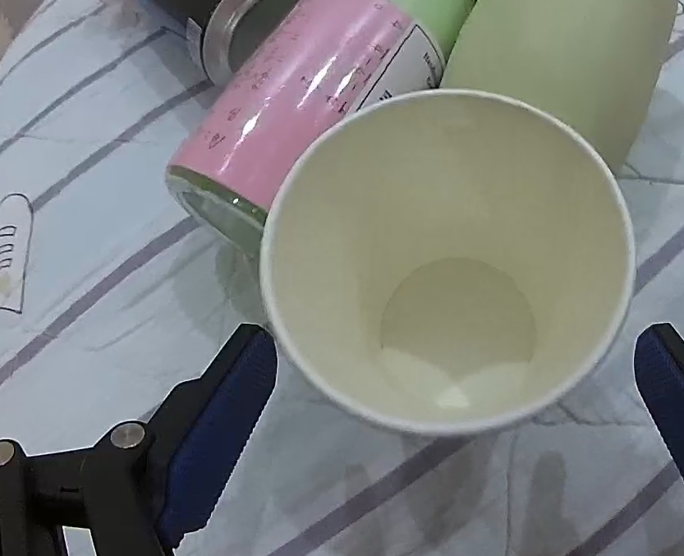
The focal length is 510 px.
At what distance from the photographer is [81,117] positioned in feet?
0.794

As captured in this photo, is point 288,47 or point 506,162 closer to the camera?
point 506,162

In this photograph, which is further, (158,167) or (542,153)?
(158,167)

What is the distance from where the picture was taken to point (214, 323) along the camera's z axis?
0.623 feet

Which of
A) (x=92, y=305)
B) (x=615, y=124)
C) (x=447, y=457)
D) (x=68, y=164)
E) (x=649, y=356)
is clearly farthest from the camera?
(x=68, y=164)

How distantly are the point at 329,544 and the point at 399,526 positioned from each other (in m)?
0.025

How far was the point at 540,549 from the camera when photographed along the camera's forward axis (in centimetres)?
14.0

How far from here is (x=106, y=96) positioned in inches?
9.60

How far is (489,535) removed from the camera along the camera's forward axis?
14.7 centimetres

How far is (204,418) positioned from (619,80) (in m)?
0.144

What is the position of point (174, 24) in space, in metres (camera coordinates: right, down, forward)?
(-0.081, -0.108, 0.199)

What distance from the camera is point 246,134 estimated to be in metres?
0.139

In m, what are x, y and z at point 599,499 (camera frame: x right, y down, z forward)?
(0.079, 0.077, 0.140)

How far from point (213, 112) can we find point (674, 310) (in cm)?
17.2

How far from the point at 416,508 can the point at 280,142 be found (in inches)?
4.81

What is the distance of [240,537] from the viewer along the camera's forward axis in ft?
0.531

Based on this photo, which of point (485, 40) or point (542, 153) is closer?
point (542, 153)

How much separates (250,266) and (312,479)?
3.23 inches

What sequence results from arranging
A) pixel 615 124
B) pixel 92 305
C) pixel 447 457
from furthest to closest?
pixel 92 305 → pixel 447 457 → pixel 615 124

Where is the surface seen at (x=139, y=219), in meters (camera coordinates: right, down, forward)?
(-0.091, -0.022, 0.212)

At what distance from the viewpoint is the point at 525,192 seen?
0.115 metres

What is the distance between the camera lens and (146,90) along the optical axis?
23.9cm

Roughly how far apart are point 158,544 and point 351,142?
0.291ft
